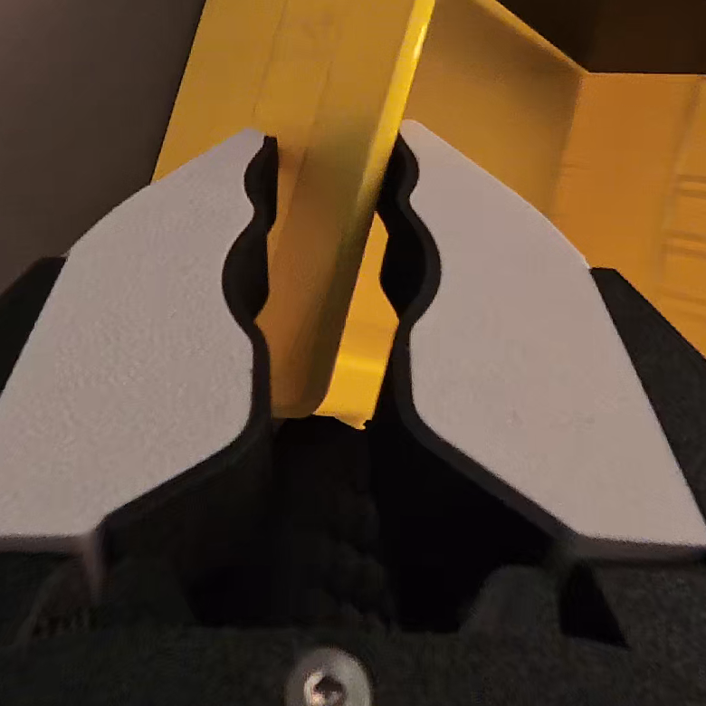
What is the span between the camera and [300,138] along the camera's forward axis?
0.134m

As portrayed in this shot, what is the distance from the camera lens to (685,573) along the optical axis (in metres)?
0.068

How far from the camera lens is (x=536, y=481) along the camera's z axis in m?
0.073

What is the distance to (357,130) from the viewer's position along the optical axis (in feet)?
0.395

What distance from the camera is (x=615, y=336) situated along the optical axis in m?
0.086
